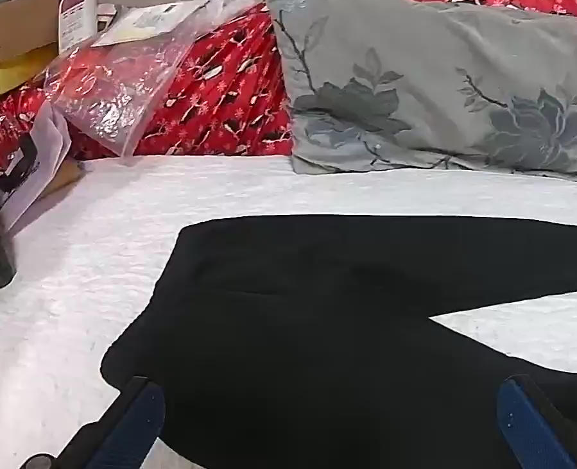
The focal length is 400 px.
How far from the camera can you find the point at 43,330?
0.351 m

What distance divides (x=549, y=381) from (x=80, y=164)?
0.823m

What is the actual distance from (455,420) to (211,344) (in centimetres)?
18.9

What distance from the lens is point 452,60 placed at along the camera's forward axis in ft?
1.451

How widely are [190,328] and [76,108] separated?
0.566 metres

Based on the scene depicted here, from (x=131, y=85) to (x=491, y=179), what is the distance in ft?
2.005

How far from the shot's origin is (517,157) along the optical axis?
20.07 inches

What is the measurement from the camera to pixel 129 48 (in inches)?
25.08

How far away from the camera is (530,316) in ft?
0.988

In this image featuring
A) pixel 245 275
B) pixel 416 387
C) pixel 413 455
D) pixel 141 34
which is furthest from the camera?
pixel 141 34

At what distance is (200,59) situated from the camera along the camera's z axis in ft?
2.039

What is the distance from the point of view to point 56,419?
26.5 centimetres

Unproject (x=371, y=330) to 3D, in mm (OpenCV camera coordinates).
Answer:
(62, 72, 288)

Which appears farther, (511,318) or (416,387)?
(511,318)

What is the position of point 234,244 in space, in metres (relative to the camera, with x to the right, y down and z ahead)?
(-0.054, 0.009, 0.392)

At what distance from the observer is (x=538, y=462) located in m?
0.069

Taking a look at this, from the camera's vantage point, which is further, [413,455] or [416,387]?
[416,387]

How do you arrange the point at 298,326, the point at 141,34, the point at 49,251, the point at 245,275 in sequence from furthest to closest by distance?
1. the point at 141,34
2. the point at 49,251
3. the point at 245,275
4. the point at 298,326

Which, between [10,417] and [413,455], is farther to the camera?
[10,417]

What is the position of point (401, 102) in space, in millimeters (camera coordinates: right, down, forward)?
(146, -178, 493)

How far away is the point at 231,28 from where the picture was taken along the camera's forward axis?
611 mm

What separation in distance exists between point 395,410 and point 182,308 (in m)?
0.193

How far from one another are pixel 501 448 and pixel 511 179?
40.7cm
